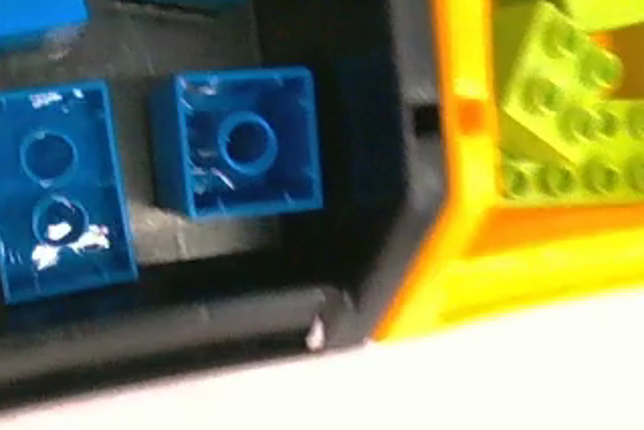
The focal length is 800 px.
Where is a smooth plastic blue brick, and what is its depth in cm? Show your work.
Pixel: (47, 154)
Endpoints: (36, 89), (69, 292)
Span in the image = √((69 - 36)² + (292 - 89)²) = 206 px
Real span ≈ 4.8 cm
Depth = focal length × real span / span in the image = 800 × 4.8 / 206 = 18.6 cm
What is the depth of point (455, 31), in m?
0.154
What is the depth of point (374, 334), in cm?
20.3
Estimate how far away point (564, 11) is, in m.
0.217
